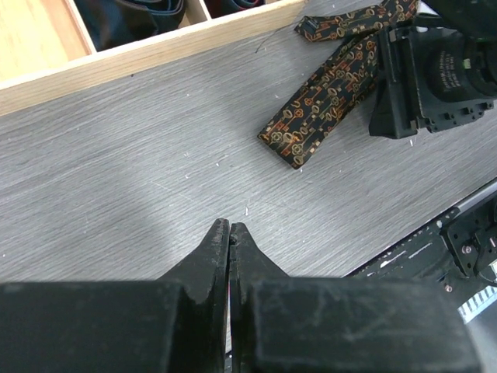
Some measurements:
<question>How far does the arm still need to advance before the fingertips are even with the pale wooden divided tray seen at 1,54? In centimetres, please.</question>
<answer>20.1 cm</answer>
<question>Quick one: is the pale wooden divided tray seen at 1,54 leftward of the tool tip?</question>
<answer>yes</answer>
